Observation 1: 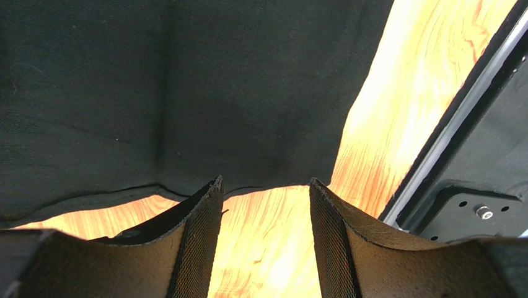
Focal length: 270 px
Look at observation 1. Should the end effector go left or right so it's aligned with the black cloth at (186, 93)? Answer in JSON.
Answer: {"answer": "left"}
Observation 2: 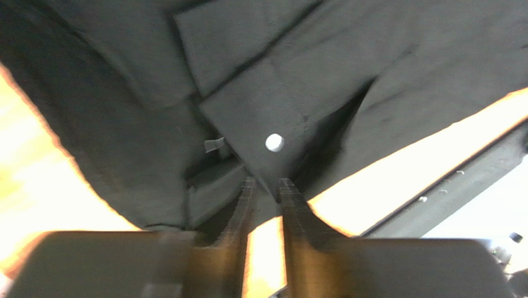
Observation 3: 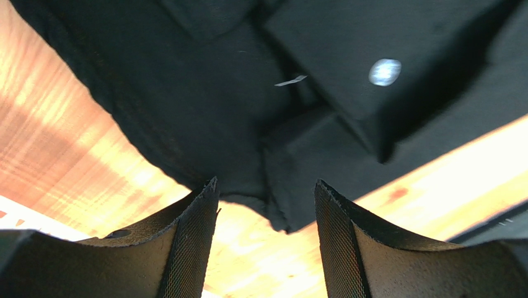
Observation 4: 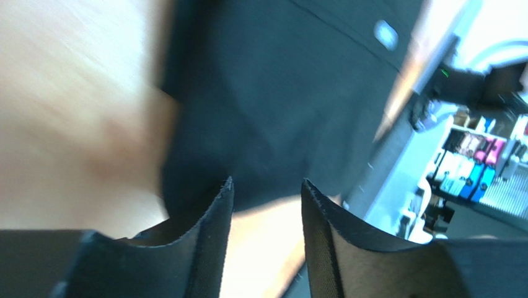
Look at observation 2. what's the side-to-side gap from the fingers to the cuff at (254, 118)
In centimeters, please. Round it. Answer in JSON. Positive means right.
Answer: {"right_cm": -1}
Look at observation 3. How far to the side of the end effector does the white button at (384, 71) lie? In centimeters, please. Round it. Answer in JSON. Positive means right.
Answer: {"right_cm": 6}
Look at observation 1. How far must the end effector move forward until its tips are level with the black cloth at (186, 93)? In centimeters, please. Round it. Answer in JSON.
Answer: {"answer_cm": 3}
